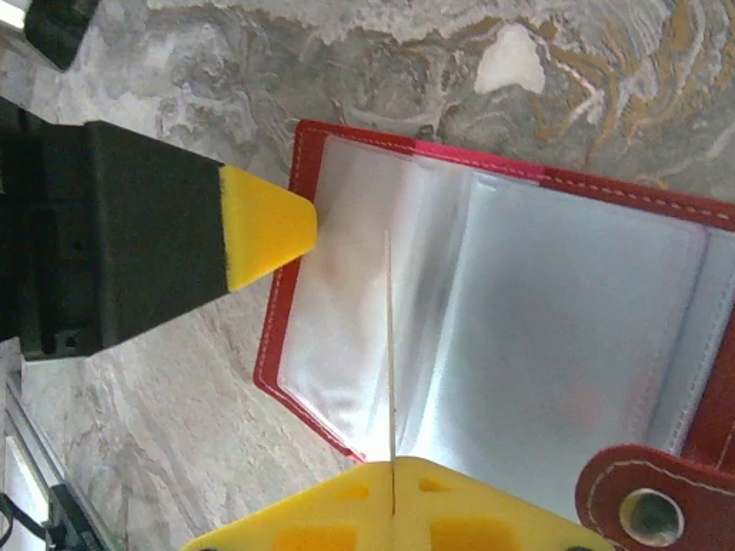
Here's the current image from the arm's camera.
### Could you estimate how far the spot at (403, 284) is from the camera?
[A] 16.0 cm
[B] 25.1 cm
A

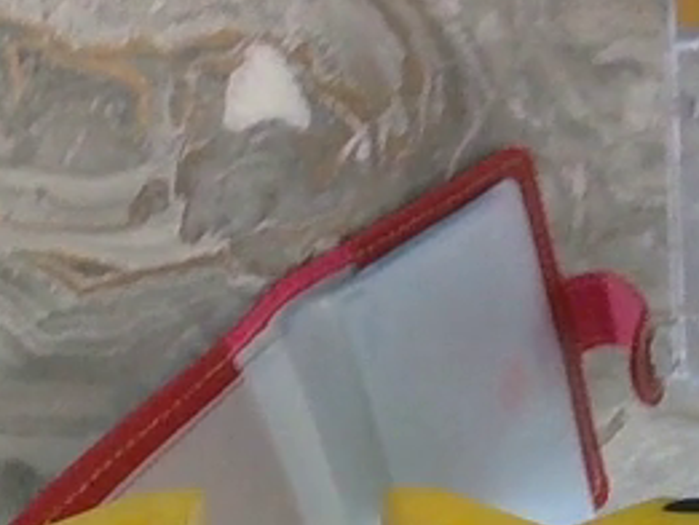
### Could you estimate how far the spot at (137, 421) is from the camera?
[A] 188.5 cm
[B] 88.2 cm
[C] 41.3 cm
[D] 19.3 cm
D

